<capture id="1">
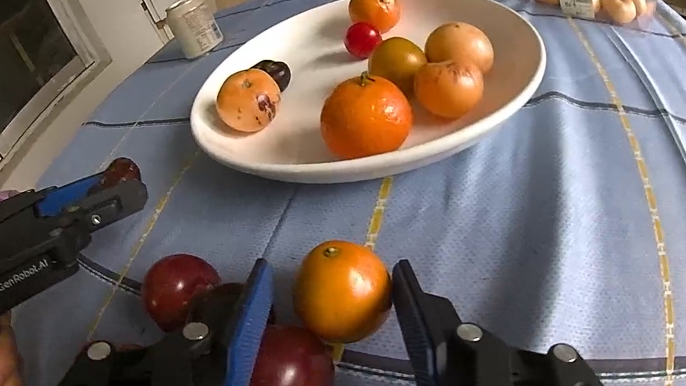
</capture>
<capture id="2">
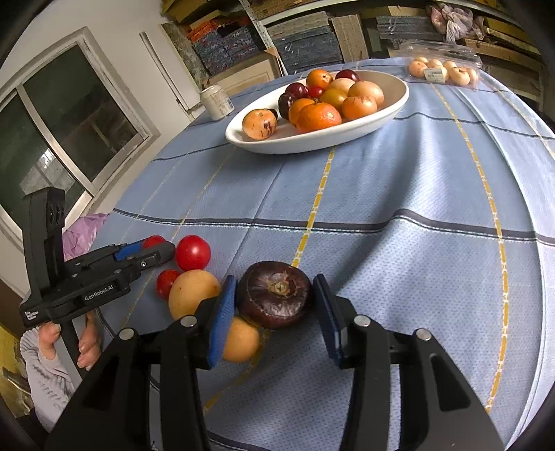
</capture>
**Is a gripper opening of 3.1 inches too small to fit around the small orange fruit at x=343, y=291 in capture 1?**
no

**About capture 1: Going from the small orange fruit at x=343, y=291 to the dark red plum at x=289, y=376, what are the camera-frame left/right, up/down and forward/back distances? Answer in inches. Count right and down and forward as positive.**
-0.7, +1.0, -0.3

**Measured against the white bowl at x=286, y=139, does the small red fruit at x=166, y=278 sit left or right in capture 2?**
left

